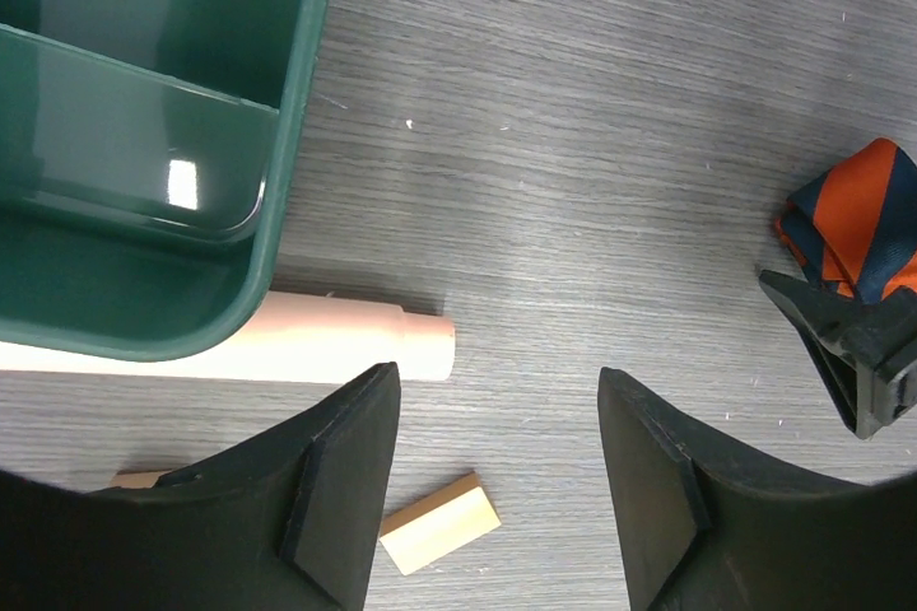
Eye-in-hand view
The horizontal offset in the image from the tool tip to the wooden block near x=451, y=518 is 2.1 centimeters left.
The horizontal offset in the image from the tool tip to the dark green plastic tray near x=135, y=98 is 12.1 centimeters left.
The horizontal offset in the image from the tool tip to the orange-and-navy diagonally striped fabric necktie is 14.6 centimeters right.
Along where the gripper points, the separation between its tips and the dark green plastic tray is 8.9 centimeters.
